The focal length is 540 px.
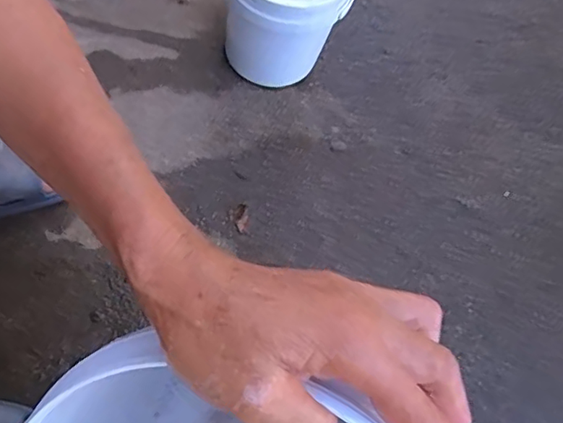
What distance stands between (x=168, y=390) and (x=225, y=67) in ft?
1.446

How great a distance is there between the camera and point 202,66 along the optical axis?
2.361 feet

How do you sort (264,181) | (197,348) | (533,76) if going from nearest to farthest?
1. (197,348)
2. (264,181)
3. (533,76)

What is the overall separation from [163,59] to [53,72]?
474 mm

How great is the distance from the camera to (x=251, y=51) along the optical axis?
2.152 ft

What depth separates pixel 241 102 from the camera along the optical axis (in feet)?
2.323

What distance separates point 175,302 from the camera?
0.218 m

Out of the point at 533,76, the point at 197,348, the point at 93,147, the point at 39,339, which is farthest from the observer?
the point at 533,76

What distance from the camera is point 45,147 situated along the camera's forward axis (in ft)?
0.842

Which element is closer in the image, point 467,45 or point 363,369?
point 363,369

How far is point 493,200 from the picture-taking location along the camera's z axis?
2.335 ft

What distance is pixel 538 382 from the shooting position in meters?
0.621

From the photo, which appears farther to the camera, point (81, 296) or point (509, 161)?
point (509, 161)

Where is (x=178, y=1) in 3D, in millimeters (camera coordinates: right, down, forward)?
(-148, -294, 762)

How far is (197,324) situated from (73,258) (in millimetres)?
413

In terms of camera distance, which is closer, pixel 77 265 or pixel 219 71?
pixel 77 265

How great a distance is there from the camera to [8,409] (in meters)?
0.471

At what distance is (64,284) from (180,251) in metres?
0.387

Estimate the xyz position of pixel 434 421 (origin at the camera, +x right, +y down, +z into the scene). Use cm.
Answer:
(5.7, 8.1, 21.8)

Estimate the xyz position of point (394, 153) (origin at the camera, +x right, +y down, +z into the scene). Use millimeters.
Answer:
(137, -71, 722)

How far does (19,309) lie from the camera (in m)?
0.544

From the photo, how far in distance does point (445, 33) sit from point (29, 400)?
2.327 feet
